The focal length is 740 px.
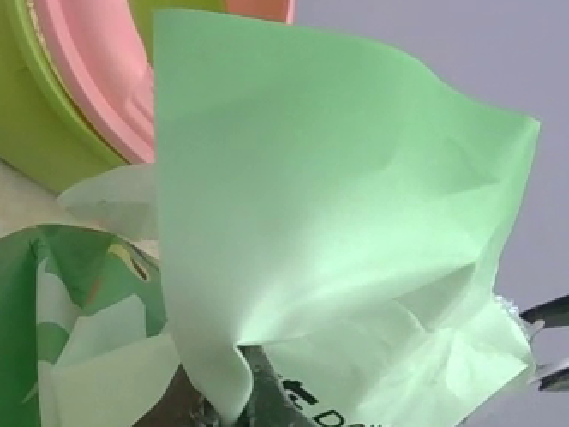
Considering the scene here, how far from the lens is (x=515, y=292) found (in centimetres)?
93.2

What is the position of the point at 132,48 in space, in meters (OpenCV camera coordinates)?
(-0.074, -0.079, 0.359)

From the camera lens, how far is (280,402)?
0.106 metres

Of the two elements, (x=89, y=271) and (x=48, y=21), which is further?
(x=48, y=21)

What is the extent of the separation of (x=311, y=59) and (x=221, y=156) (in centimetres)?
2.4

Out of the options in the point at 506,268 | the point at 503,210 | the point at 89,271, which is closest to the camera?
the point at 503,210

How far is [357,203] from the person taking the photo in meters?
0.122

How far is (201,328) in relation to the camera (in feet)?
0.354

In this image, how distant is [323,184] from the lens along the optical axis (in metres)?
0.118

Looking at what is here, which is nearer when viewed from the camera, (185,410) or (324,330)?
(185,410)

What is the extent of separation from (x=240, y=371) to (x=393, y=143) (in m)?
0.046

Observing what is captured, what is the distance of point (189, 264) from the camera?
10.7 cm

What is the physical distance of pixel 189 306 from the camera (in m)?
0.108

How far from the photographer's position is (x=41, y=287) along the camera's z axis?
0.215 meters

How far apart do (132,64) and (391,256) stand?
0.846 ft

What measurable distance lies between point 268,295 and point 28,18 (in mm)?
267

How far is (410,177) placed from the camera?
0.427 feet

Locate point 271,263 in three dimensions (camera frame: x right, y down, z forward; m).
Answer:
(-0.002, 0.008, 0.112)

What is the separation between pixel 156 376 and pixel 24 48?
23.5 cm

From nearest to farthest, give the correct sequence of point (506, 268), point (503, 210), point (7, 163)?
point (503, 210) → point (7, 163) → point (506, 268)

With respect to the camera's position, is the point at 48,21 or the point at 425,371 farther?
the point at 48,21

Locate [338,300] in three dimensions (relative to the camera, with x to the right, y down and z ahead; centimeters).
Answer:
(0.9, 1.5, 12.7)

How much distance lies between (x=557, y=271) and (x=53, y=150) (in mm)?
707
